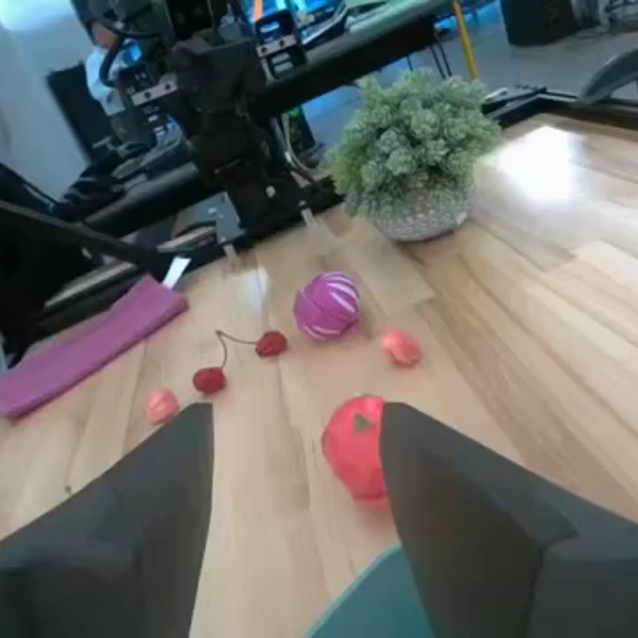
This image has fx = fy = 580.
Is the gripper going to be short of the purple striped ball even after moving 520 millimeters in the direction it points?
A: No B: Yes
-> A
I need to know whether the red cherry at (210, 380) is less than 830 millimeters from the hand's fingertips.
A: Yes B: No
-> A
How far to the left or right of where the gripper is pointing is the purple striped ball?
A: left 47 millimeters B: right 47 millimeters
-> B
